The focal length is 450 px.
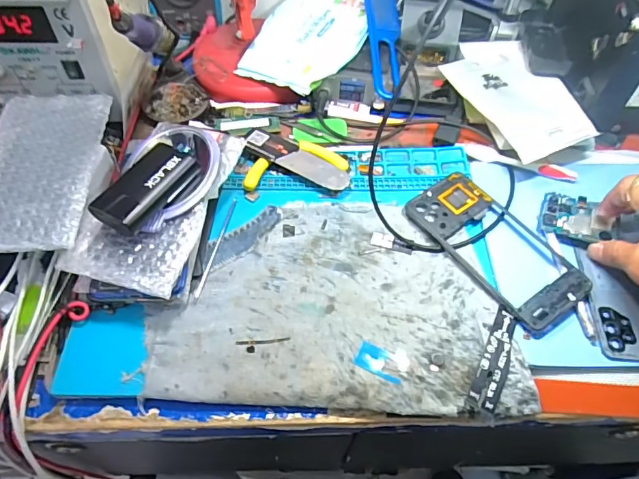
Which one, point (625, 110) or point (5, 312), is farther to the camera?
point (625, 110)

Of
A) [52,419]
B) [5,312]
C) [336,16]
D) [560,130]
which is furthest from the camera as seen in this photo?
[336,16]

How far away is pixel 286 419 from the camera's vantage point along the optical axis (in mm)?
335

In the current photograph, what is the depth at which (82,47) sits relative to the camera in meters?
0.42

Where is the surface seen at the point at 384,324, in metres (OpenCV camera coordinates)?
(0.052, 0.069, 0.368)

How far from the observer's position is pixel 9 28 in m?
0.40

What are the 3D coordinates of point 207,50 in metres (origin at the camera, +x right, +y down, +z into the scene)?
(-0.132, -0.223, 0.537)

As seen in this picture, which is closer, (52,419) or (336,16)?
(52,419)

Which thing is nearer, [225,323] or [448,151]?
[225,323]

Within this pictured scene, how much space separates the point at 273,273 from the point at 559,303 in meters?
0.23

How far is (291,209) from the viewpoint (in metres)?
0.43

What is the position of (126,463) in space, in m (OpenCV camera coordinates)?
(-0.228, 0.266, 0.538)

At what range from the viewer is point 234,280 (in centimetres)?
38.9

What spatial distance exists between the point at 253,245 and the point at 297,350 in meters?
0.11

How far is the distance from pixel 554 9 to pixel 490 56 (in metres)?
0.12

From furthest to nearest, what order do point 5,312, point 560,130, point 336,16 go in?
point 336,16 > point 560,130 > point 5,312

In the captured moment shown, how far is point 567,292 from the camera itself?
37.0 cm

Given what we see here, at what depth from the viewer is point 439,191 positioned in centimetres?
43.0

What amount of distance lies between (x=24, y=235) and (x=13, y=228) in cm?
1.0

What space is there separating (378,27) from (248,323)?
0.37 meters

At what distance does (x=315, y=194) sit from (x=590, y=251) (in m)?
0.25

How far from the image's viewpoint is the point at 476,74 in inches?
19.67

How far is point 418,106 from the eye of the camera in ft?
1.64
